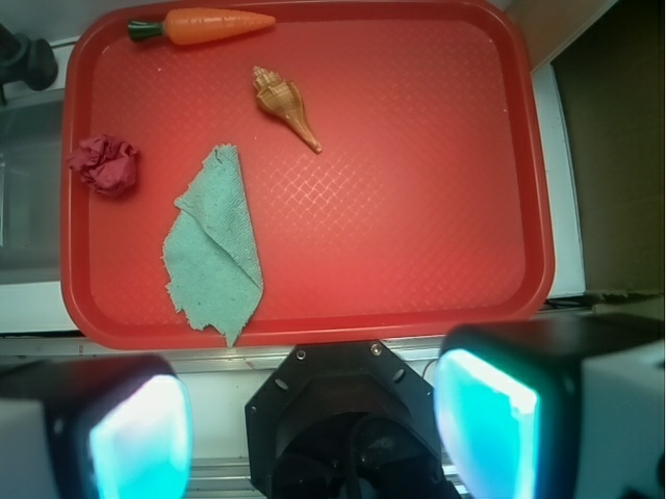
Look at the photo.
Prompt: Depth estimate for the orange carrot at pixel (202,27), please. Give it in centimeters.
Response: 27.6 cm

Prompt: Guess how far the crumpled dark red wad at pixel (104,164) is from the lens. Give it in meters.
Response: 0.256 m

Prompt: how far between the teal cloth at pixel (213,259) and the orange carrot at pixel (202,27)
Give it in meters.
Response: 0.195 m

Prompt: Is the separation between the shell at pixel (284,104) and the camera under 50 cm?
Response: Yes

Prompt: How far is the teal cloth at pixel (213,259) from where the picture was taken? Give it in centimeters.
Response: 27.7 cm

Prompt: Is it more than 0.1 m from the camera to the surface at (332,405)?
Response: Yes

